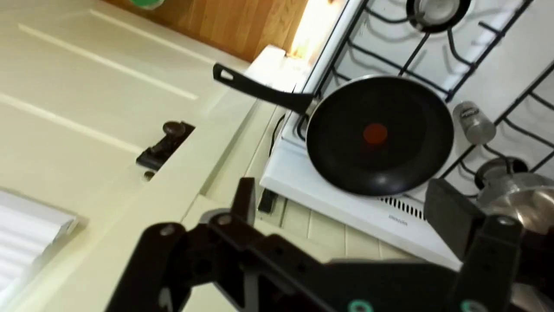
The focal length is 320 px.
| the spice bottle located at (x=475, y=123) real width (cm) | 5 |
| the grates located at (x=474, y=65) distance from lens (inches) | 23 |
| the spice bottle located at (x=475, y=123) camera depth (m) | 0.54 |
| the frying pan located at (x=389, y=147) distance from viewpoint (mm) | 625 |
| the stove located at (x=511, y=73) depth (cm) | 57 |
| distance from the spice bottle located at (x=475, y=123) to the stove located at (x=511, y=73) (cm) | 13 |
